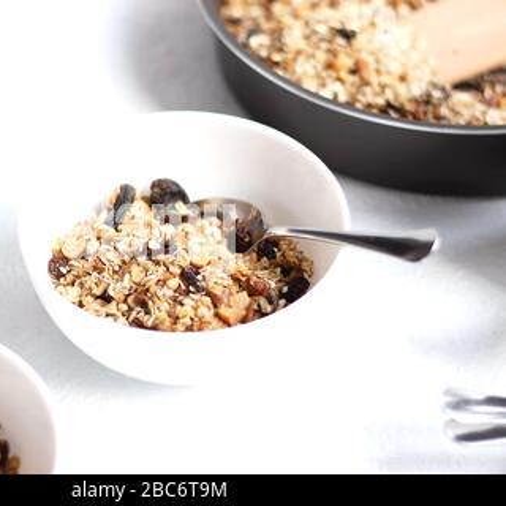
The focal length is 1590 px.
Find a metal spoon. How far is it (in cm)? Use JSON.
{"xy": [354, 239], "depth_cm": 66.7}
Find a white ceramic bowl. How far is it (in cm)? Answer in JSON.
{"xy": [203, 176], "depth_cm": 74.8}
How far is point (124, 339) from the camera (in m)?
0.646
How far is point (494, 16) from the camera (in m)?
0.797
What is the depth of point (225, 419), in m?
0.680
